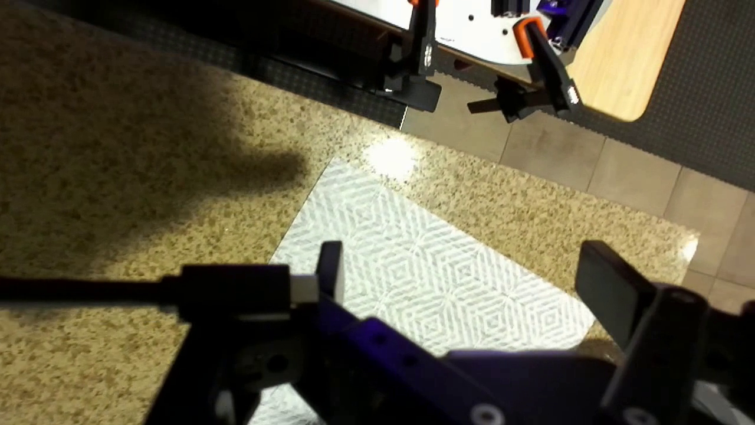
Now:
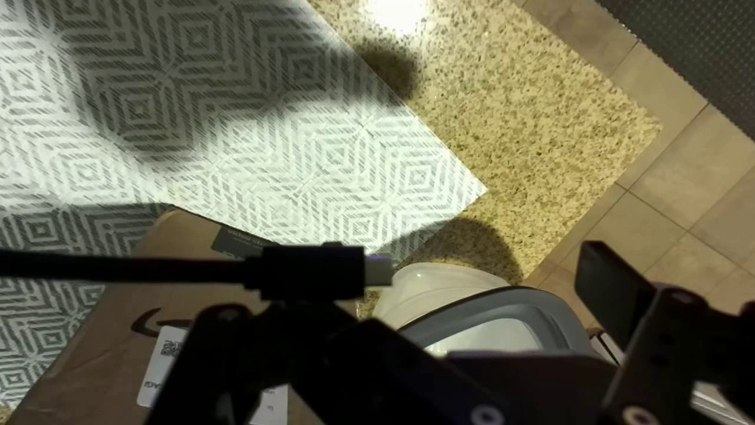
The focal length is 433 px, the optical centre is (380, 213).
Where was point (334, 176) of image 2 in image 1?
[494, 336]
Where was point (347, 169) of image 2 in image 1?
[501, 329]
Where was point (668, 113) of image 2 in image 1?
[653, 183]
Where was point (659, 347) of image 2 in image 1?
on the gripper
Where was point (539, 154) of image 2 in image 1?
hidden
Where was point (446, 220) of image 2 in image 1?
[576, 345]
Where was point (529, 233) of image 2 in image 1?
hidden
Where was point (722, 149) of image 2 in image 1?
[711, 198]
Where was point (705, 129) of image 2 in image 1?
[691, 190]
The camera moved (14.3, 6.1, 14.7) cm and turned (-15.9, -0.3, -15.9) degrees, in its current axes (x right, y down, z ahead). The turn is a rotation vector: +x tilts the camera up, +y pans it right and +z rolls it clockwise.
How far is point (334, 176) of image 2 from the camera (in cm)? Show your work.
In image 1: (494, 336)
Lens distortion: small
Without the rotation = (494, 336) rotated by (15.9, 0.3, 15.9) degrees = (471, 240)
Shift in x = 471 − 334 = 137 px
Pixels from centre = 471 − 380 = 91 px
Depth = (focal length × move right − pixels from centre × move ahead) / shift = (433 × 14.3 − 91 × 14.7) / 137 = (6191.9 − 1337.7) / 137 = 4854.2 / 137 = 35.4 cm
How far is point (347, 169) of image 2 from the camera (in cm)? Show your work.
In image 1: (501, 329)
Lens distortion: small
Without the rotation = (501, 329) rotated by (15.9, 0.3, 15.9) degrees = (479, 235)
Shift in x = 479 − 347 = 132 px
Pixels from centre = 479 − 380 = 99 px
Depth = (focal length × move right − pixels from centre × move ahead) / shift = (433 × 14.3 − 99 × 14.7) / 132 = (6191.9 − 1455.3) / 132 = 4736.6 / 132 = 35.9 cm
